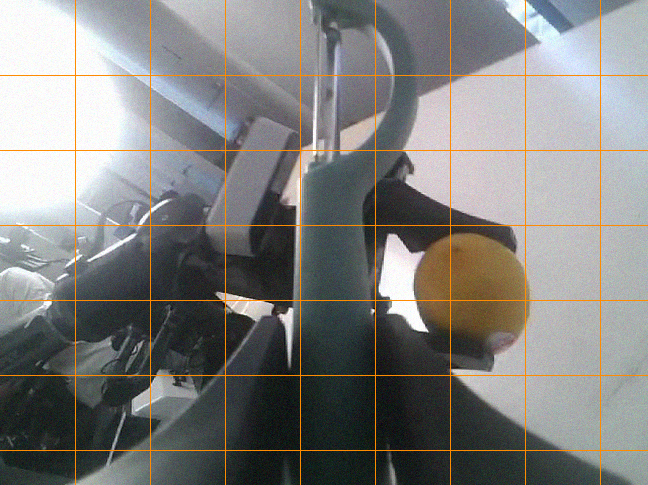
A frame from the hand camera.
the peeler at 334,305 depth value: 10.5 cm
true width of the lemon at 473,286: 5.5 cm
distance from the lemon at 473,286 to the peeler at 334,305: 14.7 cm
